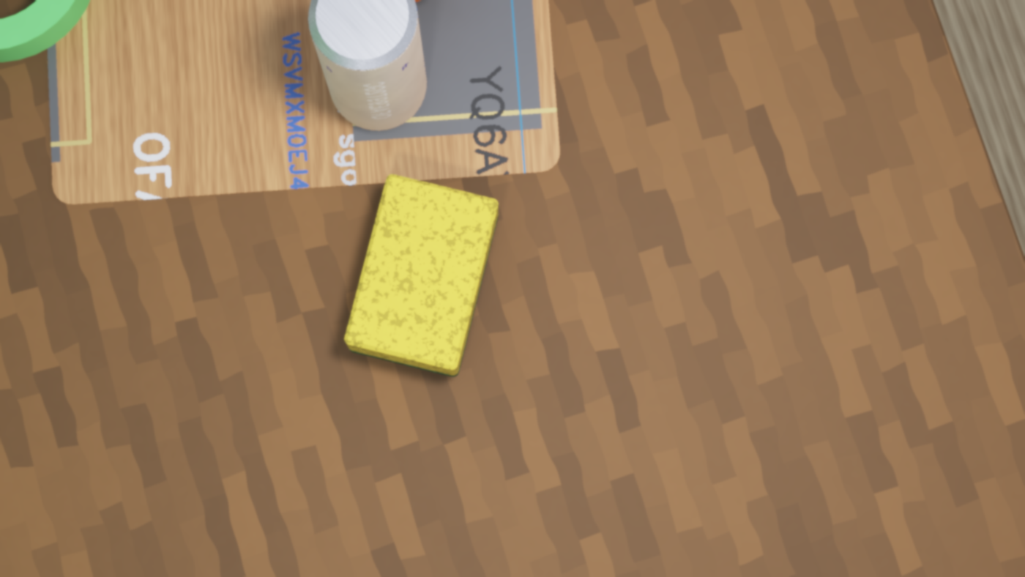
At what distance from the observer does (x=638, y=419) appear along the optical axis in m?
1.102

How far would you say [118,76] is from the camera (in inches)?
44.47

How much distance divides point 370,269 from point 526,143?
11.7cm

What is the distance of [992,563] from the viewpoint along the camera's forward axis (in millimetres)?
1091

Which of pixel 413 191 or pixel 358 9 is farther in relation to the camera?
pixel 413 191

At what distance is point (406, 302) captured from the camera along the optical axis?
1075mm

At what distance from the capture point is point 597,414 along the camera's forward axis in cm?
110.3

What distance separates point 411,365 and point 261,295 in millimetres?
91

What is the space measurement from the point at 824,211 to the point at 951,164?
75 mm

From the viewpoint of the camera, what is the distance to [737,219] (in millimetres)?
1120

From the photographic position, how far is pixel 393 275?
107.7 centimetres

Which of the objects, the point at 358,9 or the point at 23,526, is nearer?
the point at 358,9

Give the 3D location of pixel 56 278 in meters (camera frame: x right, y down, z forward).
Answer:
(-0.246, -0.005, 1.113)

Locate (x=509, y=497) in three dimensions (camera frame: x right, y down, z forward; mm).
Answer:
(-2, 111, 1096)

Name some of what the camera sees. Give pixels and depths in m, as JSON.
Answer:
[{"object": "can", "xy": [370, 58], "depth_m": 0.994}]

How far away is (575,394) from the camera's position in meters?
1.104

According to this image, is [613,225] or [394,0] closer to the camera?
[394,0]

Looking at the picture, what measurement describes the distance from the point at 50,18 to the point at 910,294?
0.487 m
